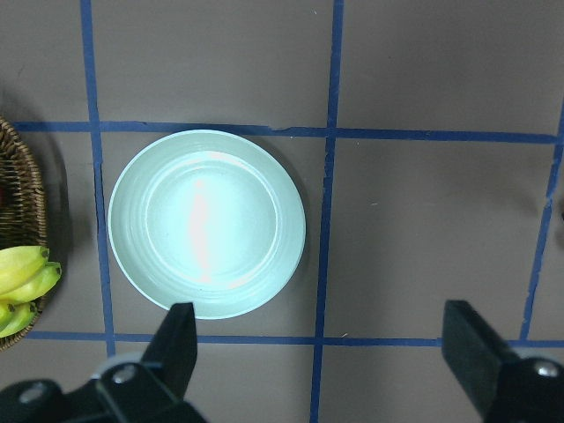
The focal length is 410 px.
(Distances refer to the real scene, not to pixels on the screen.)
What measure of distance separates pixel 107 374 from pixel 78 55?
393 millimetres

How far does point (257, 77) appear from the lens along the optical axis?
1.338 feet

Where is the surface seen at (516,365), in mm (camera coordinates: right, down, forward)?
(58, 40, 105)

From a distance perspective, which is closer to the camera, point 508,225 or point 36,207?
point 36,207

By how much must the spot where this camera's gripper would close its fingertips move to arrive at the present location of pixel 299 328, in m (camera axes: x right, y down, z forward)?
(0.000, 0.097, 0.314)

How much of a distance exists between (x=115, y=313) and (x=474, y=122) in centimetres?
43.9

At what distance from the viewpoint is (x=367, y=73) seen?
1.341 feet

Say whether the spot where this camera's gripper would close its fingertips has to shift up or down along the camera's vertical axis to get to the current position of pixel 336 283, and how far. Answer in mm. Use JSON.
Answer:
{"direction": "down", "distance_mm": 43}

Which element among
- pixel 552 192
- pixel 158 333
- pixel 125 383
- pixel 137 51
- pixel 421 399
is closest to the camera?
pixel 125 383

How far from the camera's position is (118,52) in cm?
40.1

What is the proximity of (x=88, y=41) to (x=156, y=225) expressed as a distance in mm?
191

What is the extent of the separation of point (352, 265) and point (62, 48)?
1.207 feet

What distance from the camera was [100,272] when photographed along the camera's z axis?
454 mm

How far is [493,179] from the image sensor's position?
1.428 ft

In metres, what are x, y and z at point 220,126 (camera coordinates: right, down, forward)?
(-0.069, -0.085, 0.419)

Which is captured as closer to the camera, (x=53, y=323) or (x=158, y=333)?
(x=158, y=333)

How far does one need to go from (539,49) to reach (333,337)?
0.370 m

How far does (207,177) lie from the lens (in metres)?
0.424

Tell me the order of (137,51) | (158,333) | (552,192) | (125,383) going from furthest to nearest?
(552,192) → (137,51) → (158,333) → (125,383)

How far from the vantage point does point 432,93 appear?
16.29 inches

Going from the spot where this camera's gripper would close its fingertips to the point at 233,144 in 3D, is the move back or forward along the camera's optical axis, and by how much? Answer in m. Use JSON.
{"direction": "forward", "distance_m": 0.248}

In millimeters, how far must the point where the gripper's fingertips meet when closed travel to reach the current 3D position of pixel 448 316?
47

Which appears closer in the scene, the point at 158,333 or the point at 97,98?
the point at 158,333

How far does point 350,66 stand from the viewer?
407mm

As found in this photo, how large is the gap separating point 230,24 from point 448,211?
0.294 m

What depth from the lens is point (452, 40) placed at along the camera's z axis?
0.402 meters

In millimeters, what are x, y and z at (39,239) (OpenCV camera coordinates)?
(-247, 29, 406)
